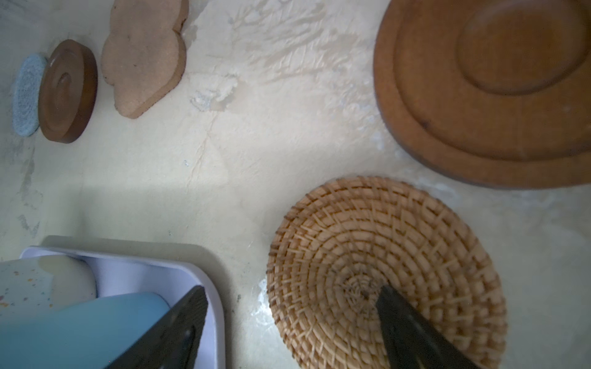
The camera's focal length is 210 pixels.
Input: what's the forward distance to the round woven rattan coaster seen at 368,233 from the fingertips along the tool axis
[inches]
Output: 0.7 inches
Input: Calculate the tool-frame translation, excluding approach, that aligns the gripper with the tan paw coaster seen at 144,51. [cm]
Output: Left: 12.7 centimeters; up: 10.1 centimeters
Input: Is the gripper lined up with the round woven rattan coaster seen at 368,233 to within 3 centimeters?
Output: No
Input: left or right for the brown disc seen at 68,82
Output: Left
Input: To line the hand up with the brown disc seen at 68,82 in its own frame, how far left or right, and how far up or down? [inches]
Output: Left: 10.0 inches; up: 3.0 inches
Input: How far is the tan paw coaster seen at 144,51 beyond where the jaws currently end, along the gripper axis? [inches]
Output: 5.9 inches
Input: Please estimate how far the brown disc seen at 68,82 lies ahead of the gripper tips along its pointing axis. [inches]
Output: 8.0 inches
